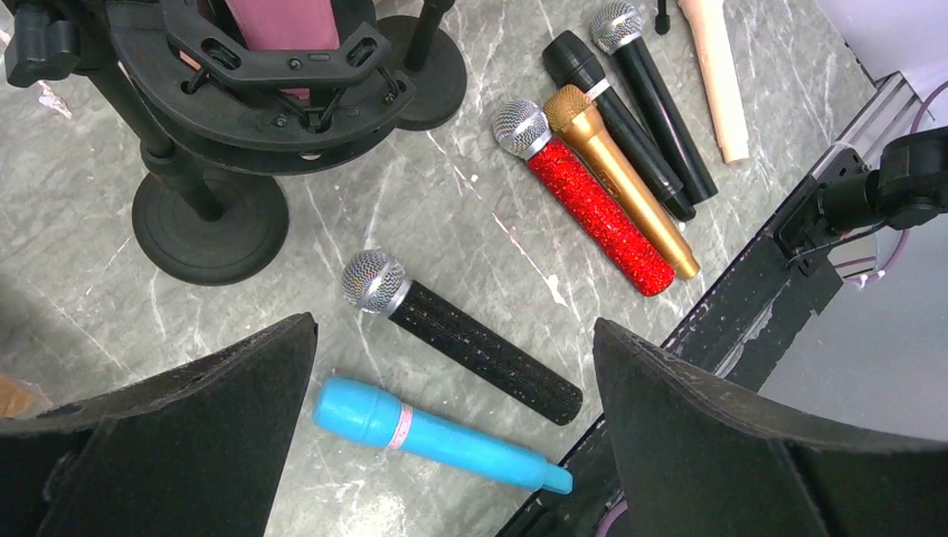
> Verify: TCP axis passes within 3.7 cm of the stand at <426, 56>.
Nope
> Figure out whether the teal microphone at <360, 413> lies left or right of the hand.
Left
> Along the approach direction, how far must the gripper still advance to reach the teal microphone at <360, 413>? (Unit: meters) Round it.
0.06 m
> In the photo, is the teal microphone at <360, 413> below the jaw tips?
Yep
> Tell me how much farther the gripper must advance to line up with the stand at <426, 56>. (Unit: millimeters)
338 mm
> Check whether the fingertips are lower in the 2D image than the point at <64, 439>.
Nope
